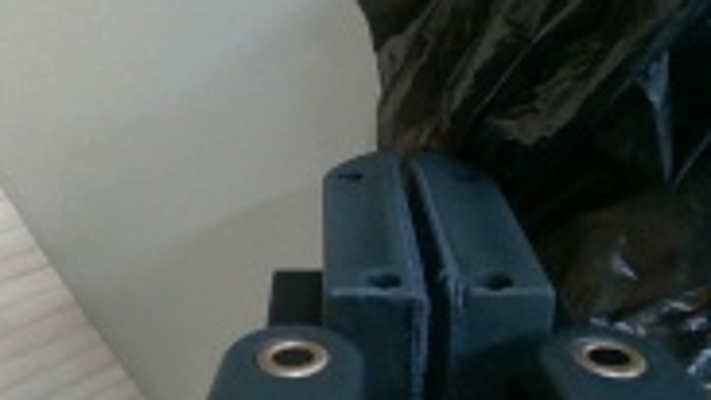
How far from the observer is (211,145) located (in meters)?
0.148

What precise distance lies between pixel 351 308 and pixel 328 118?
52 millimetres

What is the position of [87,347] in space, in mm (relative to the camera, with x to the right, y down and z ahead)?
(-59, 33, 184)

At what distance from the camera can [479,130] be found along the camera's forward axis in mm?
101

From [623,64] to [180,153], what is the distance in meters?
0.090

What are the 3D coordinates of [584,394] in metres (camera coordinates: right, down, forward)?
(0.018, 0.015, 0.068)

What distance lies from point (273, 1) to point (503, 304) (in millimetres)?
68

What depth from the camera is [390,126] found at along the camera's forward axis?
113 millimetres

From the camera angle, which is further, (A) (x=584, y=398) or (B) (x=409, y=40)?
(B) (x=409, y=40)

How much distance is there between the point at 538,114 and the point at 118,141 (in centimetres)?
9.6

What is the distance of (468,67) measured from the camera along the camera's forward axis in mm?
99

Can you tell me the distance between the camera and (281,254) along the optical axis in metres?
0.146

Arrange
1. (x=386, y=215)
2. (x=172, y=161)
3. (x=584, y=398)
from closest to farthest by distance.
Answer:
(x=584, y=398) < (x=386, y=215) < (x=172, y=161)

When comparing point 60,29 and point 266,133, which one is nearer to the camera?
point 266,133

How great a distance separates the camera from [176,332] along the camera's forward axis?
0.565ft

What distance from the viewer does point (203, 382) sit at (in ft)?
0.566

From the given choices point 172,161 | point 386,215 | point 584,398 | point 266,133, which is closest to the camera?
point 584,398

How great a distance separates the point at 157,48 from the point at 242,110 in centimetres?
2.5

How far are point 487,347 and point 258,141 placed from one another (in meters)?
0.070

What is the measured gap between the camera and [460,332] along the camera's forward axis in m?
0.078

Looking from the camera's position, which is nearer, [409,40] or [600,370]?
[600,370]

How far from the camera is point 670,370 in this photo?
7.1cm

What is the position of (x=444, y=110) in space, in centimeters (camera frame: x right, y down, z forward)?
(1.1, -1.1, 10.2)
